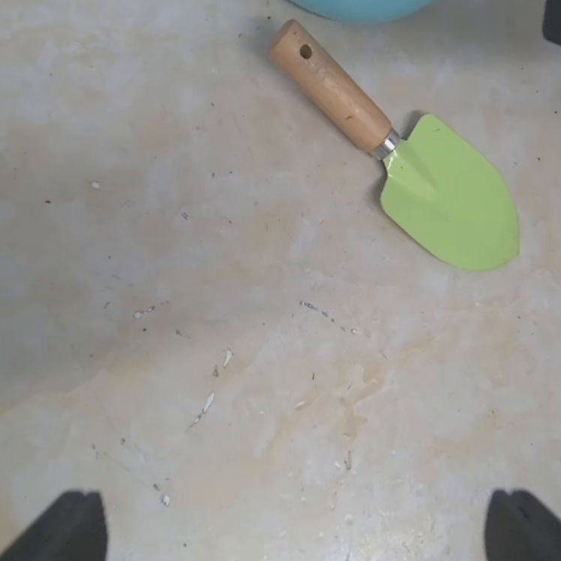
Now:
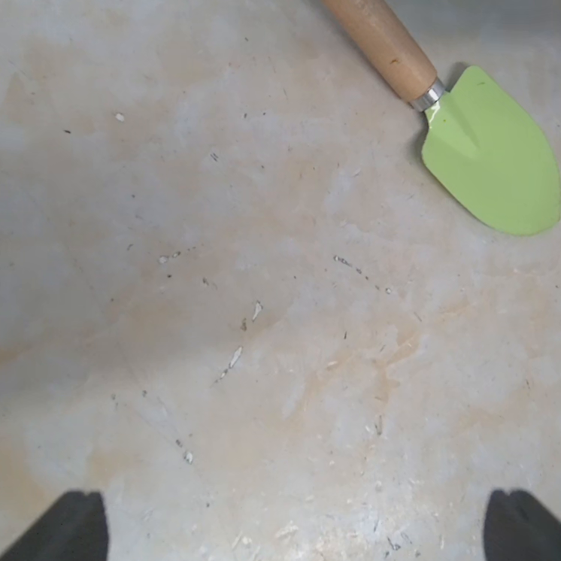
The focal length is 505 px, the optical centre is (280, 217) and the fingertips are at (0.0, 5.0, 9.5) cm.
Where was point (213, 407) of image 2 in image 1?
[188, 451]
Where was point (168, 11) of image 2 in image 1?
[138, 84]
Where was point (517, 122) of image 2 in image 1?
[473, 164]
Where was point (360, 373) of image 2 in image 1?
[329, 411]
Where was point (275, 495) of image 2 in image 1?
[249, 533]
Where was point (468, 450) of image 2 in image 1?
[436, 480]
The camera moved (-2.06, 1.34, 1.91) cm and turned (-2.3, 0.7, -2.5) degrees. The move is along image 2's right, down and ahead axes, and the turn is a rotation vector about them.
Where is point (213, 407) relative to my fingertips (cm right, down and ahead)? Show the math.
Match in image 1: (188, 451)
Lens distortion: small
Corrected for the turn = (188, 451) rotated by (2.3, -0.7, 2.5) degrees = (174, 423)
Parallax in x = 174 − 213 = -39 px
Pixels from centre = 174 − 280 = -106 px
Depth = (focal length × move right − pixels from centre × move ahead) / parallax = (505 × (-2.06) − (-106) × 1.91) / (-39) = (-1040.3 − (-202.46)) / (-39) = -837.84 / (-39) = 21.5 cm
Right of the camera ≈ -2.9 cm
Down from the camera ≈ 7.6 cm
Offset = (right, down, depth) − fingertips = (-2.9, 7.6, 21.5) − (0.0, 5.0, 9.5) = (-2.9, 2.6, 12.0) cm
Between the fingers? no
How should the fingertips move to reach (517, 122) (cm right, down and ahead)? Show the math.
Match in image 1: (473, 164)
Lens distortion: small
Corrected for the turn = (473, 164) rotated by (2.3, -0.7, 2.5) degrees = (469, 152)
Parallax in x = 469 − 517 = -48 px
Pixels from centre = 469 − 280 = 189 px
Depth = (focal length × move right − pixels from centre × move ahead) / parallax = (505 × (-2.06) − 189 × 1.91) / (-48) = (-1040.3 − 360.99) / (-48) = -1401.29 / (-48) = 29.2 cm
Right of the camera ≈ 13.7 cm
Down from the camera ≈ -5.1 cm
Offset = (right, down, depth) − fingertips = (13.7, -5.1, 29.2) − (0.0, 5.0, 9.5) = (13.7, -10.1, 19.7) cm
Between the fingers? no
